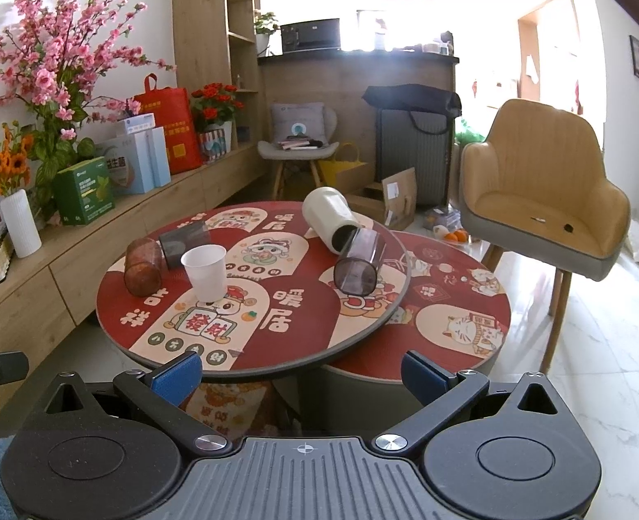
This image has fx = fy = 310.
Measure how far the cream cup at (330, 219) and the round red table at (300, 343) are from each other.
Around 24.0 centimeters.
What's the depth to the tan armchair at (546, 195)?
Around 87.0 centimeters.
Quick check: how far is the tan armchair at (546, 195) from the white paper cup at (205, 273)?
Around 112.0 centimeters.
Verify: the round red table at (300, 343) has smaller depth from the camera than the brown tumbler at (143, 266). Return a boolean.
True
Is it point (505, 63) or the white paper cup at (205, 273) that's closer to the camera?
The white paper cup at (205, 273).
